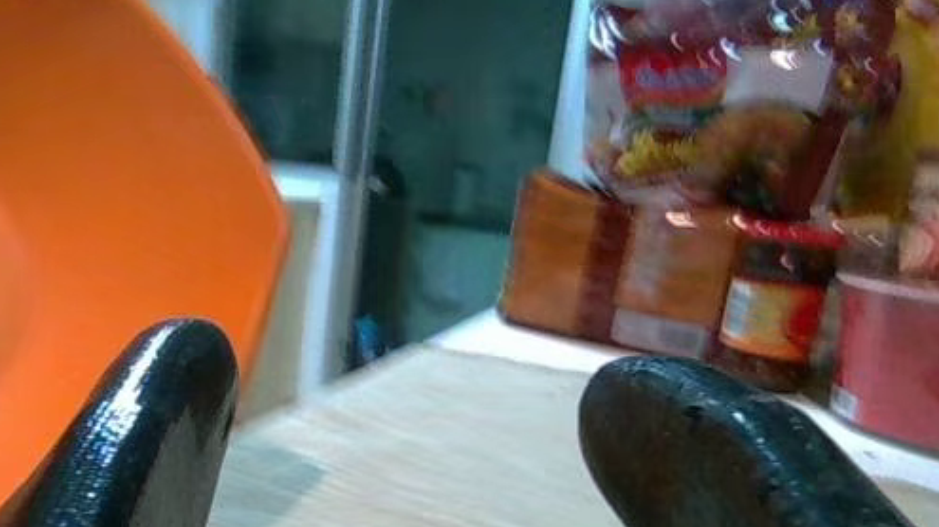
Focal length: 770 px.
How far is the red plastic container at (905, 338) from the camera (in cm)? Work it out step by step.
Actual size ≈ 8.5 cm
Edge pixels: (899, 438), (909, 283)
Size in the image = √((909 - 899)² + (438 - 283)²) = 155 px
Depth = focal length × actual size / size in the image = 770 × 8.5 / 155 = 42.2 cm
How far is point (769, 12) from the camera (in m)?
0.553
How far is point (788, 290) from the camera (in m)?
0.502
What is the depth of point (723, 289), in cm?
56.6
